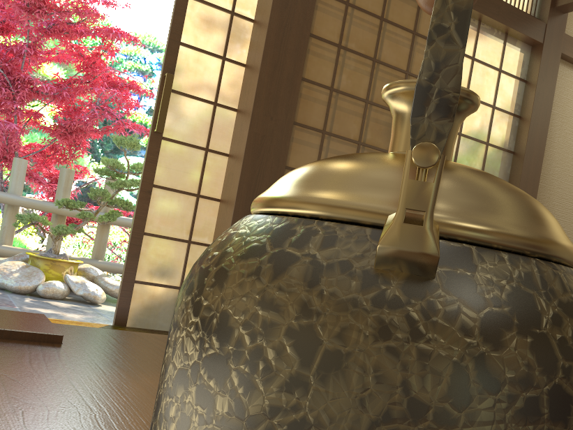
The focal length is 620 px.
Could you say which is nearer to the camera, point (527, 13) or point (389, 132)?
point (389, 132)

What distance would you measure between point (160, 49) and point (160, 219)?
6.88 metres

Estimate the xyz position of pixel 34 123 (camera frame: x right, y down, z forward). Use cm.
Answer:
(-257, -94, 623)

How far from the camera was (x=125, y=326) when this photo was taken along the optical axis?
3.09 meters

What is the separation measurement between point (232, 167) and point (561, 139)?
2597 millimetres

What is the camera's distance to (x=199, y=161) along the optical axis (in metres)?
3.28

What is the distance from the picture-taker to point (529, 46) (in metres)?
4.37

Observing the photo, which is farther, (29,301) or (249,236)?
(29,301)

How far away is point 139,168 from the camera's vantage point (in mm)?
4979

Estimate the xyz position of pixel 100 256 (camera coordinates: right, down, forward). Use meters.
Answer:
(-1.70, 0.38, 5.56)

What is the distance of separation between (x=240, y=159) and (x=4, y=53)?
11.8 feet

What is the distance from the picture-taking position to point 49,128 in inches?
232

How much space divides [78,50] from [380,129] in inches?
148

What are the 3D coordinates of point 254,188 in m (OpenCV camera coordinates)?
(-0.17, -0.14, 3.22)

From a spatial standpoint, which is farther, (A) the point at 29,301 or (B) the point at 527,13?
(B) the point at 527,13

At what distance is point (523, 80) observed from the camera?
4.34 m

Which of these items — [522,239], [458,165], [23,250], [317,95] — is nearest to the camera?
[522,239]

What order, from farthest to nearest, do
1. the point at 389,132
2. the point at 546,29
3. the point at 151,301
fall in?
the point at 546,29 > the point at 389,132 > the point at 151,301

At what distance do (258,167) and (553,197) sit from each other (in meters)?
2.43

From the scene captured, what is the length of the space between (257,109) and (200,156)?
39 centimetres

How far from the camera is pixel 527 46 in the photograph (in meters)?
4.35

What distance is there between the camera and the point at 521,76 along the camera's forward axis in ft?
14.2

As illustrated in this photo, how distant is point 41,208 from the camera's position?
5204 millimetres
